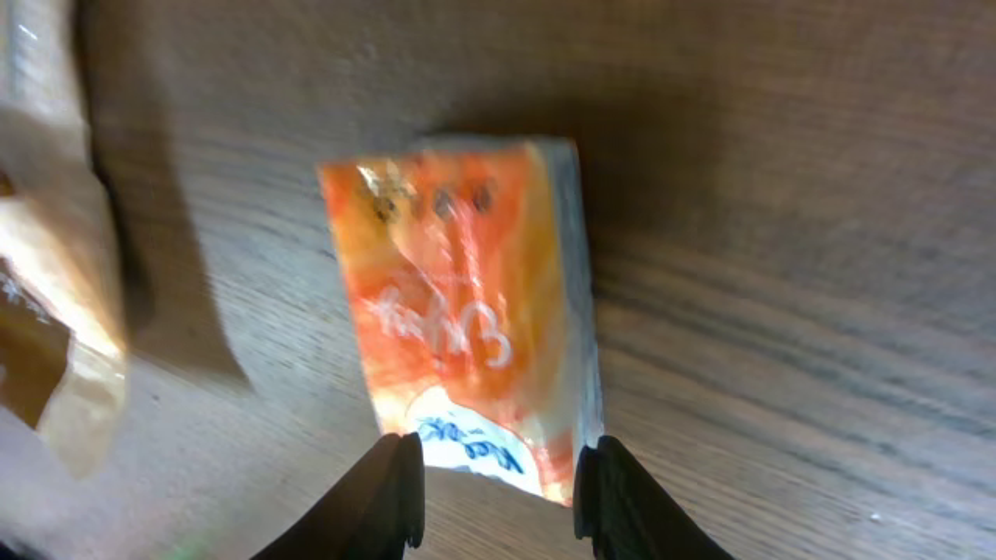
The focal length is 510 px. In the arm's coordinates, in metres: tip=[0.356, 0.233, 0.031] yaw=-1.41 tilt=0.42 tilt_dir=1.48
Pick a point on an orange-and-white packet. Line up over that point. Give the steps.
Orange-and-white packet: at (455, 217)
Where the gripper would land: (507, 442)
Gap right in the picture ≈ -0.010 m
Gap up in the picture ≈ 0.045 m
Picture right, in the arm's axes = (cos(yaw), sin(yaw)) = (cos(-1.41), sin(-1.41)) = (0.160, -0.987)
Picture up, in the arm's axes = (-sin(yaw), cos(yaw)) = (0.987, 0.160)
Move = gap right × picture right + gap up × picture up = -0.010 × (0.160, -0.987) + 0.045 × (0.987, 0.160) = (0.043, 0.017) m
New position = tip + move = (0.356, 0.233) + (0.043, 0.017) = (0.399, 0.250) m
Distance to move = √(0.043² + 0.017²) = 0.046 m
Lined up before the move (within 0.02 m)? 0.046 ≥ 0.02, so no
